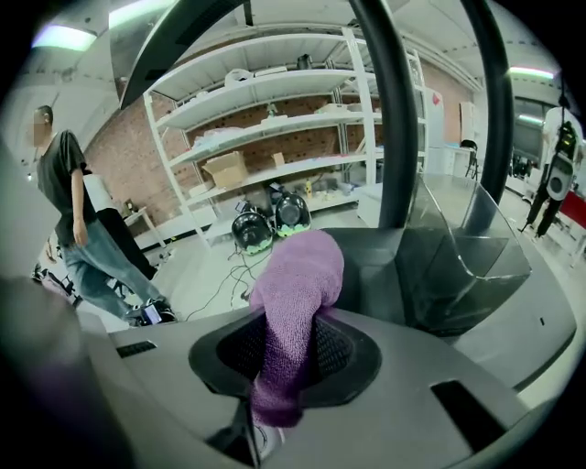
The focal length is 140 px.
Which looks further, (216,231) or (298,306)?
(216,231)

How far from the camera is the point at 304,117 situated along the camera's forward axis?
0.970 metres

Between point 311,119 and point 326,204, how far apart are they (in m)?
0.842

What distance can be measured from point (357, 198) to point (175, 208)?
2609 mm

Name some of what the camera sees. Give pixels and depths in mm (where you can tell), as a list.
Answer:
- cloth (295, 303): 82 mm
- poles (394, 120)

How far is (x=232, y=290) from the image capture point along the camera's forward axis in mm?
946

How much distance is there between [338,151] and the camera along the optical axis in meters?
1.740

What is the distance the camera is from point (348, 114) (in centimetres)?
97.0

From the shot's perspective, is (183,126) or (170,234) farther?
(170,234)

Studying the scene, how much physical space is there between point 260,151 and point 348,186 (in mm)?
1203

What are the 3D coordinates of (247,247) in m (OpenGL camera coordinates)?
(-0.353, -0.099, -1.134)

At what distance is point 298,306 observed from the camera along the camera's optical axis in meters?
0.081

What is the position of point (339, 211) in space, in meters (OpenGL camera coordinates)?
(0.595, 0.300, -1.601)

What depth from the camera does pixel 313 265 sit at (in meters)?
0.107

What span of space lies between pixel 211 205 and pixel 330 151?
185.4 cm

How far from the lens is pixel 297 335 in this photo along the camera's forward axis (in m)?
0.074

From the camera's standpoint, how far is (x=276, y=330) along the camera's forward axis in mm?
78

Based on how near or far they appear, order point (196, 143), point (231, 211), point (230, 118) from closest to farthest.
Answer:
1. point (196, 143)
2. point (230, 118)
3. point (231, 211)
